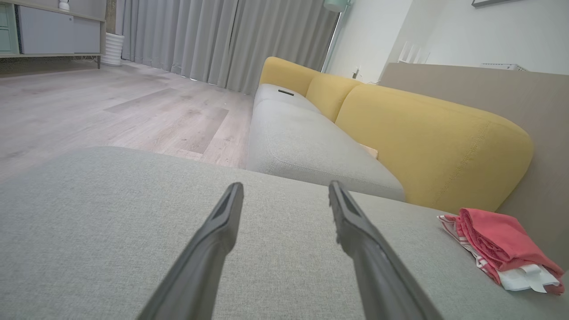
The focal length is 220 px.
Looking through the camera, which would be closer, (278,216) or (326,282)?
(326,282)

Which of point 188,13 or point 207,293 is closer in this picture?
point 207,293

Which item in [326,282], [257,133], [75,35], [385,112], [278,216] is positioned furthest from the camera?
[75,35]

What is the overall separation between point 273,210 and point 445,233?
392 mm

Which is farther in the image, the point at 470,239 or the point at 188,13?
the point at 188,13

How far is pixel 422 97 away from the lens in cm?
101.5

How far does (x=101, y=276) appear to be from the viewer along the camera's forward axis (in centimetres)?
19.3

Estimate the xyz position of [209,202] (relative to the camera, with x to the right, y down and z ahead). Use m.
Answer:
(-0.113, 0.049, 0.327)

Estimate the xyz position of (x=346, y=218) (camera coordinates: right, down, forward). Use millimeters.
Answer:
(23, 18, 80)

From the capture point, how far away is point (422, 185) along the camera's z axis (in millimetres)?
798

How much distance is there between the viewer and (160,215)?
0.276m

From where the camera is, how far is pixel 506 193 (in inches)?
29.18

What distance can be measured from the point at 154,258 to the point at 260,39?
371.7cm

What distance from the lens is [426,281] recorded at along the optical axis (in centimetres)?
30.4

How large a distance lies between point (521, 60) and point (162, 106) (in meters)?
2.388

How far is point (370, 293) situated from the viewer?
62 mm

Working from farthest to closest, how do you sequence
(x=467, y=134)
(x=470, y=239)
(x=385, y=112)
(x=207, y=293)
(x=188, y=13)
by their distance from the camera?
(x=188, y=13) > (x=385, y=112) > (x=467, y=134) > (x=470, y=239) > (x=207, y=293)

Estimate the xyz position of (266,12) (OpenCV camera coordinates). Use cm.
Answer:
(-25.6, -231.4, 314.4)

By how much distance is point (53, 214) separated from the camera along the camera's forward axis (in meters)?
0.236

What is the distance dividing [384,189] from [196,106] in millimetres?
1926

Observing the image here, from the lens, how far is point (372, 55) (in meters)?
2.030

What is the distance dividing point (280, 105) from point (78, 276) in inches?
51.67

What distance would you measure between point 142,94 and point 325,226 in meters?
2.244
